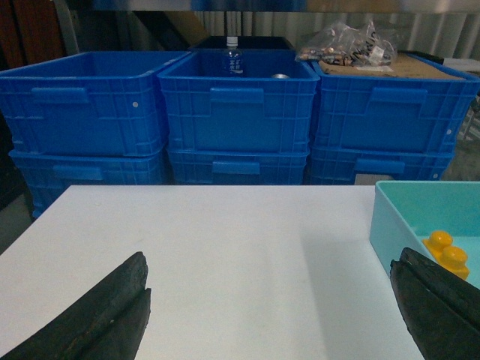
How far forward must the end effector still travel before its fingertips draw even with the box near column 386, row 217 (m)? 0.259 m
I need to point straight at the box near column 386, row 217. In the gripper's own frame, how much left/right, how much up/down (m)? 0.183 m to the right and 0.176 m down
